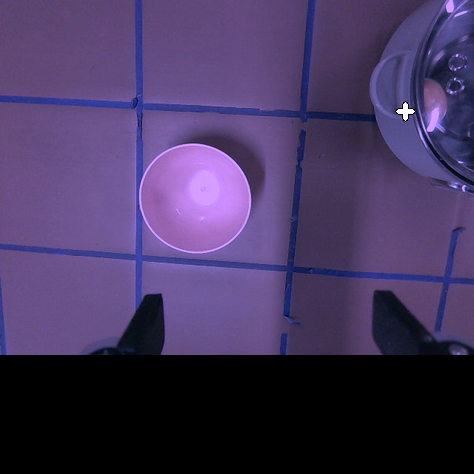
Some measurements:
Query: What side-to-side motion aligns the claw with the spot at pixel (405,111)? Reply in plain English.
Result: The lateral shift required before the jaws line up with the spot at pixel (405,111) is 0.163 metres to the right.
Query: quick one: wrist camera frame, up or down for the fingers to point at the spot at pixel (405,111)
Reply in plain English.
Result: To aim directly at the spot at pixel (405,111), the end effector must shift, in its own camera frame, up.
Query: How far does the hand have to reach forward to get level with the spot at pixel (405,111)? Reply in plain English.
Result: For the fingertips to be even with the spot at pixel (405,111), the arm must advance 0.219 metres.
